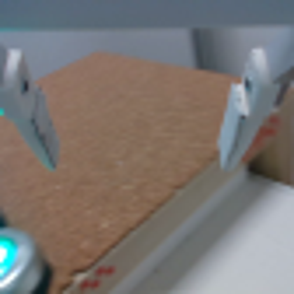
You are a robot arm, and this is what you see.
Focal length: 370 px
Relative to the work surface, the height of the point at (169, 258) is 0.0 centimetres.
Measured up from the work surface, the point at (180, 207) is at 5.0 centimetres.
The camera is 31.0 centimetres above the work surface.
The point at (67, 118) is 4.9 centimetres above the work surface.
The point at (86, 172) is 5.9 centimetres above the work surface.
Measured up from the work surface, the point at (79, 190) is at 6.0 centimetres.
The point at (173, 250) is 0.0 centimetres above the work surface.
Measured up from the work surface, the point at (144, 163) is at 6.4 centimetres.
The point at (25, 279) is 8.7 centimetres above the work surface.
